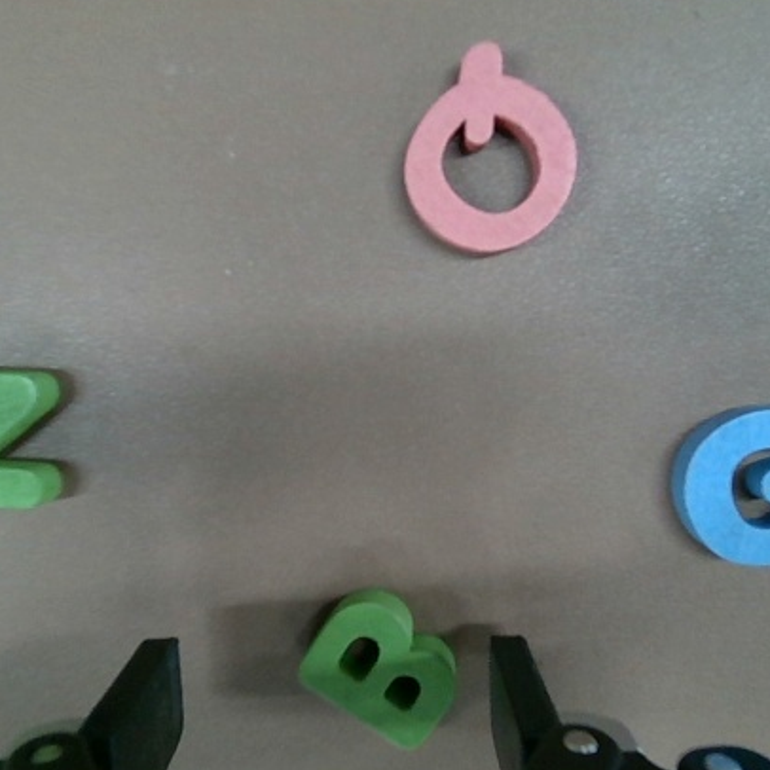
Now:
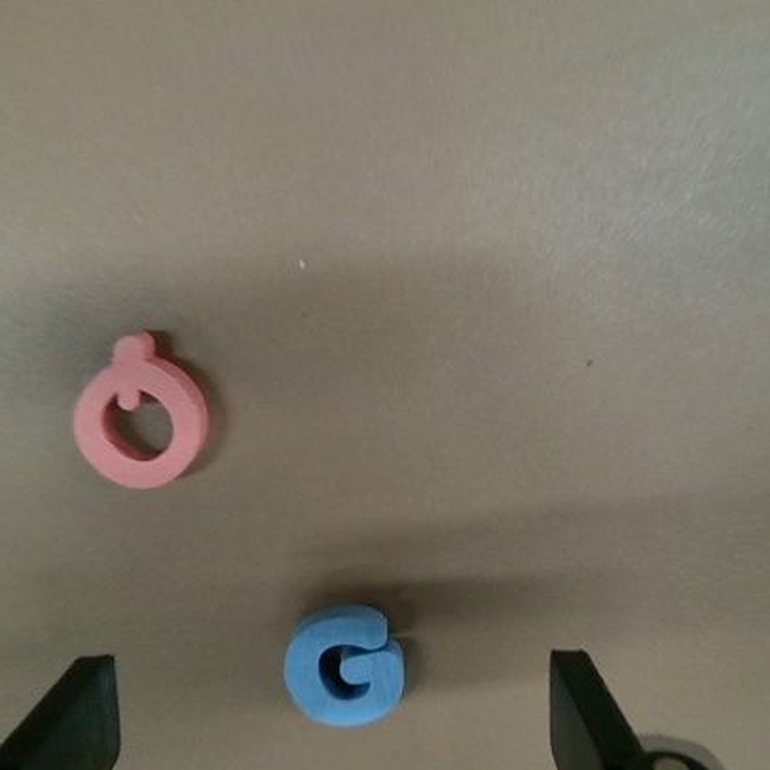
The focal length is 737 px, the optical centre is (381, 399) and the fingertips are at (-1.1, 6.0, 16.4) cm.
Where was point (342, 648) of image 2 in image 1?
[768, 453]
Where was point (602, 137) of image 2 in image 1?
out of view
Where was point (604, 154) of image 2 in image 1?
out of view
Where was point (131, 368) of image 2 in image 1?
[485, 87]
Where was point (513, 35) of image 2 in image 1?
out of view
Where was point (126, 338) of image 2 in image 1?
[477, 46]
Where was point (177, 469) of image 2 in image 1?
[543, 220]
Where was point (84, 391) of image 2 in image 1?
[420, 122]
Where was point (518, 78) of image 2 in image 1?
out of view
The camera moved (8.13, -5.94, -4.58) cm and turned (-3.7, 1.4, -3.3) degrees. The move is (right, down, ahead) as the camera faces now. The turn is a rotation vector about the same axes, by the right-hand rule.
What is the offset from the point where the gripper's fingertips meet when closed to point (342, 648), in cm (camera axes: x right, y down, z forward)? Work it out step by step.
In image 1: (768, 453)
Lens distortion: small
Corrected for the turn = (768, 453) rotated by (3.7, -1.4, 3.3) degrees = (742, 426)
Disparity in x = 742 - 342 = 400 px
Pixels from centre = 742 - 381 = 361 px
Depth = (focal length * move right - pixels from centre * move ahead) / disparity = (737 * 8.13 - 361 * (-4.58)) / 400 = (5991.81 - (-1653.38)) / 400 = 7645.19 / 400 = 19.1 cm
Right of the camera = (x - centre x) * depth / focal length = (342 - 381) * 19.1 / 737 = -1.0 cm
Down from the camera = (y - centre y) * depth / focal length = (648 - 399) * 19.1 / 737 = 6.5 cm
From the fingertips = (right, down, depth) - fingertips = (-1.0, 6.5, 19.1) - (-1.1, 6.0, 16.4) = (0.1, 0.5, 2.7) cm
Between the fingers? no
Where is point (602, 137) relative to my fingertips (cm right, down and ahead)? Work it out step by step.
In image 1: out of view, so can't triangulate
Depth by eye: about 17.1 cm
Right of the camera = (x - centre x) * depth / focal length = (602 - 381) * 17.1 / 737 = 5.1 cm
Down from the camera = (y - centre y) * depth / focal length = (137 - 399) * 17.1 / 737 = -6.1 cm
From the fingertips = (right, down, depth) - fingertips = (5.1, -6.1, 17.1) - (-1.1, 6.0, 16.4) = (6.2, -12.1, 0.7) cm
Between the fingers? no
